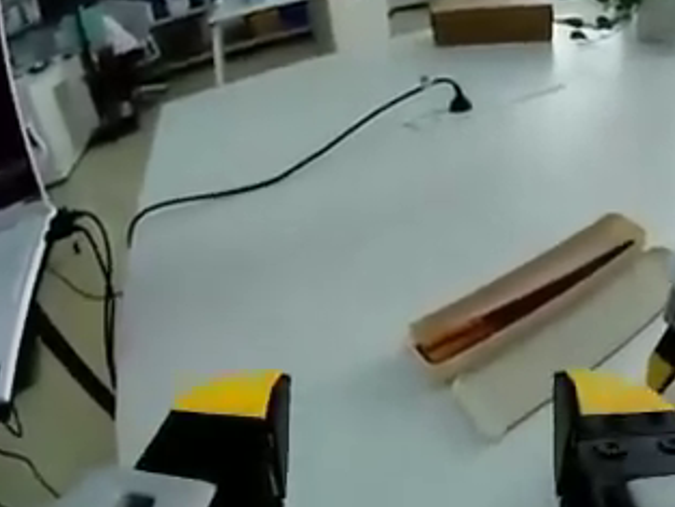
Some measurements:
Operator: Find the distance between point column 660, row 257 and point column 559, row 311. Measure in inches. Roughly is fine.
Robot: 5 inches
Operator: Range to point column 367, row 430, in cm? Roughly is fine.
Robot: 31 centimeters
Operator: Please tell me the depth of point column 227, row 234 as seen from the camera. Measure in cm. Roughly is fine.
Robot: 55 centimeters
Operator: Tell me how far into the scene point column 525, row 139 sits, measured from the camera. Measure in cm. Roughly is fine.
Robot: 57 centimeters
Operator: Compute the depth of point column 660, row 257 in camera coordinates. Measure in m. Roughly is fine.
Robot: 0.34 meters
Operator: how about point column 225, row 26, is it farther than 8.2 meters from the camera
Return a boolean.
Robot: false
